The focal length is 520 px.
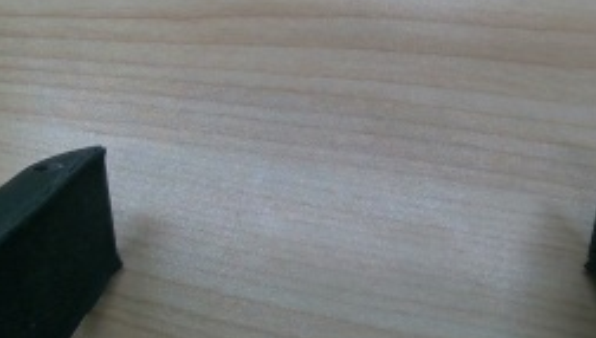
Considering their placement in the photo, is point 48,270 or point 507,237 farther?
point 507,237

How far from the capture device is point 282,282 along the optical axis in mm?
99

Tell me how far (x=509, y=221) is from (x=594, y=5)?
63 millimetres

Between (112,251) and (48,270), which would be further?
(112,251)

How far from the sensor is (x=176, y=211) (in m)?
0.105

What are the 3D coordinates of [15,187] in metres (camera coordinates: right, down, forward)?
(-0.039, 0.003, 0.072)

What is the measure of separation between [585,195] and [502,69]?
33 millimetres

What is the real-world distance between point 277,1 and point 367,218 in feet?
0.195

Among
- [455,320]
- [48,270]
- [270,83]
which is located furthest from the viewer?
[270,83]

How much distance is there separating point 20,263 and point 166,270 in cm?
3.8

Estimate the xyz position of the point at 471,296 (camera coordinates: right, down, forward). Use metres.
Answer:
(0.033, 0.024, 0.097)

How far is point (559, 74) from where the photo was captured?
0.115 metres

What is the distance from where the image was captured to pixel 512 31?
0.395ft

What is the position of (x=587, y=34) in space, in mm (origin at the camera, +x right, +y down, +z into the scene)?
(70, -32, 120)

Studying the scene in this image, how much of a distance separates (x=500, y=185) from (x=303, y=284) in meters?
0.045

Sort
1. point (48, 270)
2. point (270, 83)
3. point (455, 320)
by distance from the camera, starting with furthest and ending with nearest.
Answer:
1. point (270, 83)
2. point (455, 320)
3. point (48, 270)

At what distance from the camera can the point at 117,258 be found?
0.099m

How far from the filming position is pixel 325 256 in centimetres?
10.1

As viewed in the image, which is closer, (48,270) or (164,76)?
(48,270)

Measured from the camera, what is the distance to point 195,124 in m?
0.112

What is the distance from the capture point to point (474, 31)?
4.76 inches

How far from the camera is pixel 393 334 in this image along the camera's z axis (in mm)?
95

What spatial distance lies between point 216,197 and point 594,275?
75mm
